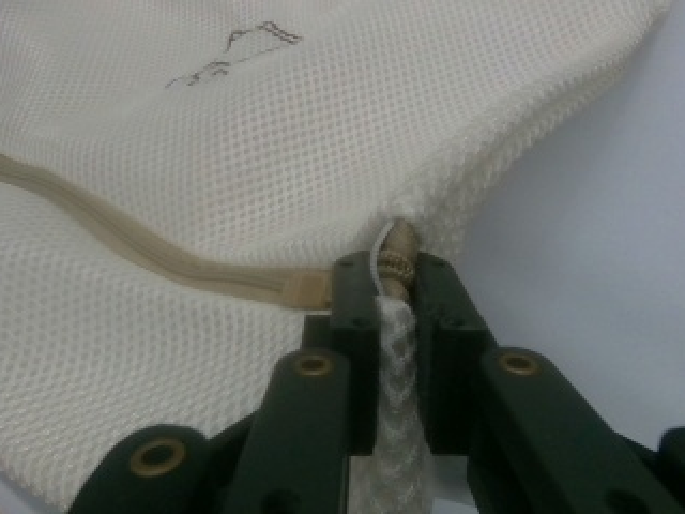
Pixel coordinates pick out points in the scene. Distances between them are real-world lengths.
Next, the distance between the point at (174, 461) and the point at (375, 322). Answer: 0.038 m.
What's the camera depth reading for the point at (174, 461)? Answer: 0.055 m.
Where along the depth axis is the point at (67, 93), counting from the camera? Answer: 0.245 m.
